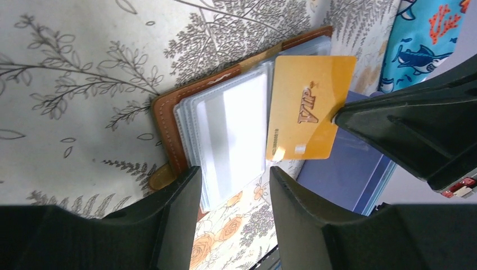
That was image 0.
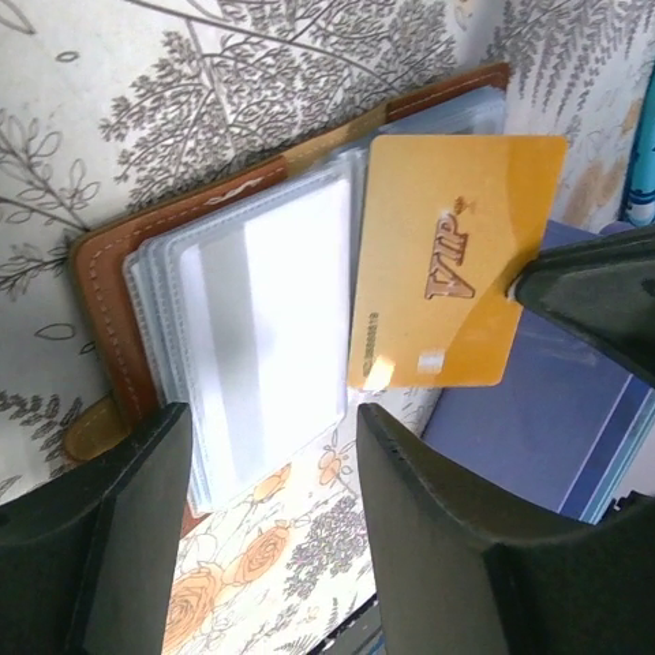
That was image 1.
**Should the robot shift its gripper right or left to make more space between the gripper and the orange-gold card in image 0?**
left

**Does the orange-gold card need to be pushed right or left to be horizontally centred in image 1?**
left

